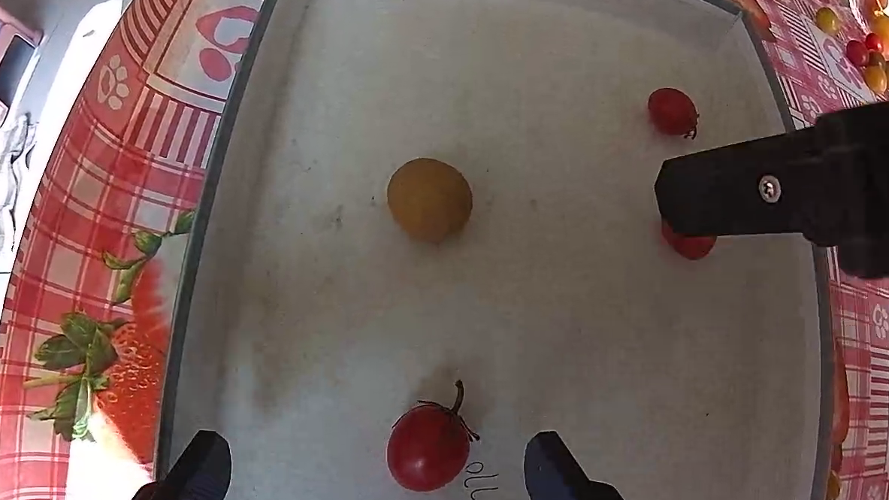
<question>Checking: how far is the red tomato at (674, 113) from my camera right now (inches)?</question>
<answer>5.4 in</answer>
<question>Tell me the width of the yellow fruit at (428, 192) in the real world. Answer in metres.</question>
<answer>0.025 m</answer>
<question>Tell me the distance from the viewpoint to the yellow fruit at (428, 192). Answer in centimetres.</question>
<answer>12.8 cm</answer>
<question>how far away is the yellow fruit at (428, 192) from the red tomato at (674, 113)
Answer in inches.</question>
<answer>4.2 in</answer>
